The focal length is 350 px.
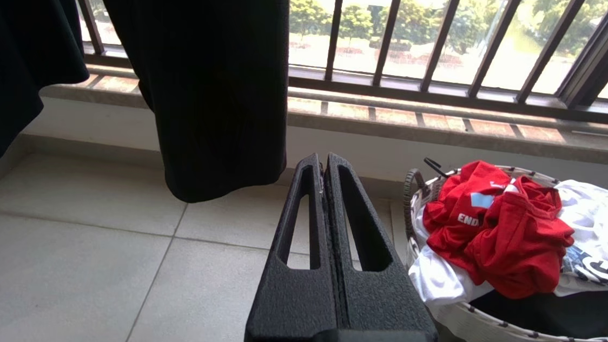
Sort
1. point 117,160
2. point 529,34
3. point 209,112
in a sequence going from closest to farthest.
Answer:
point 209,112 < point 529,34 < point 117,160

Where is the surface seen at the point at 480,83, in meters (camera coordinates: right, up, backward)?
(0.439, 0.220, -0.900)

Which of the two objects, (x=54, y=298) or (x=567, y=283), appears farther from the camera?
(x=54, y=298)

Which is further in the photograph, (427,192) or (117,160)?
(117,160)

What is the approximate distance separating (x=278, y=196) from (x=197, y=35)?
0.80m

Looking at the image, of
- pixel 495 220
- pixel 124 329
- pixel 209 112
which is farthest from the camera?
pixel 124 329

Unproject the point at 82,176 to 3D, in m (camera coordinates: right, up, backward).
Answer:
(-0.672, -0.015, -1.027)

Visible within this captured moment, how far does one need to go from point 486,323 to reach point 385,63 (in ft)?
2.18

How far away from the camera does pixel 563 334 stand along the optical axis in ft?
1.63

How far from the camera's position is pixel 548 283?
1.559 feet

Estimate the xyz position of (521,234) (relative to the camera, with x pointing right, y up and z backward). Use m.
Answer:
(0.293, -0.086, -0.482)

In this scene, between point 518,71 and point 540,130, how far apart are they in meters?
0.16

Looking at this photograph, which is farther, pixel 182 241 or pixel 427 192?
pixel 182 241

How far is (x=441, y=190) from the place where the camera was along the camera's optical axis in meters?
0.64

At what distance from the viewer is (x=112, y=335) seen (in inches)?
28.39

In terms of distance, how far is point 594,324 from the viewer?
1.670 ft

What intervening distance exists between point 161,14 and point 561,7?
91.2 centimetres

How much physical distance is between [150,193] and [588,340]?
999 mm

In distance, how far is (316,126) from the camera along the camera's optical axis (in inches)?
36.34

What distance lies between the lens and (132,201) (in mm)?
981

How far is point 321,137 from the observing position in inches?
37.31

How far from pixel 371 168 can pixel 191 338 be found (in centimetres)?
63.5

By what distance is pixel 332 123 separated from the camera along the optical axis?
91.4 centimetres
